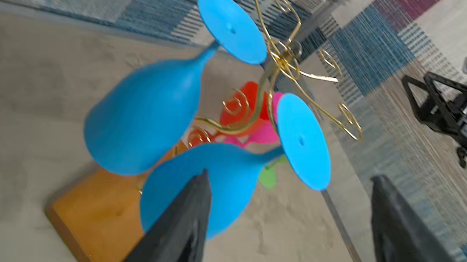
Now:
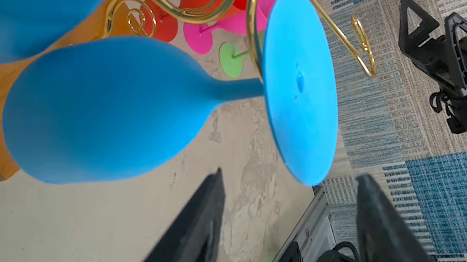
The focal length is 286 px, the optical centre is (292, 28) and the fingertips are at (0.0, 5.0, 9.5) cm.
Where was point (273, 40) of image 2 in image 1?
[282, 120]
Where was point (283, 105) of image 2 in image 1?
[294, 153]
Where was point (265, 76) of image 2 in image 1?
[281, 139]
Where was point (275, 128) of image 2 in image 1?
[295, 170]
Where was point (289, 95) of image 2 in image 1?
[296, 147]
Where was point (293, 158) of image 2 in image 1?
[305, 178]
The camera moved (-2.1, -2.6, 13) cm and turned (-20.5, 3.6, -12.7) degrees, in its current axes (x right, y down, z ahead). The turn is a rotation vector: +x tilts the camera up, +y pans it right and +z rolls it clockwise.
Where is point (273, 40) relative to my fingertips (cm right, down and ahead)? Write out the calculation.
Match in image 1: (282, 120)
Lens distortion: small, but non-square pixels can throw off triangulation
Estimated depth ~ 10.3 cm
Right of the camera = (x - centre x) * depth / focal length = (273 - 292) * 10.3 / 286 = -0.7 cm
Down from the camera = (y - centre y) * depth / focal length = (40 - 28) * 10.3 / 286 = 0.4 cm
Offset = (right, down, depth) - fingertips = (-0.7, 0.4, 10.3) - (0.0, 5.0, 9.5) = (-0.7, -4.6, 0.8) cm
Between the fingers? no
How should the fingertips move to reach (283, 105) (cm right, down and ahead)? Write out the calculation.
Match in image 1: (294, 153)
Lens distortion: small, but non-square pixels can throw off triangulation
Estimated depth ~ 9.8 cm
Right of the camera = (x - centre x) * depth / focal length = (283 - 292) * 9.8 / 286 = -0.3 cm
Down from the camera = (y - centre y) * depth / focal length = (105 - 28) * 9.8 / 286 = 2.6 cm
Offset = (right, down, depth) - fingertips = (-0.3, 2.6, 9.8) - (0.0, 5.0, 9.5) = (-0.3, -2.4, 0.3) cm
Between the fingers? no
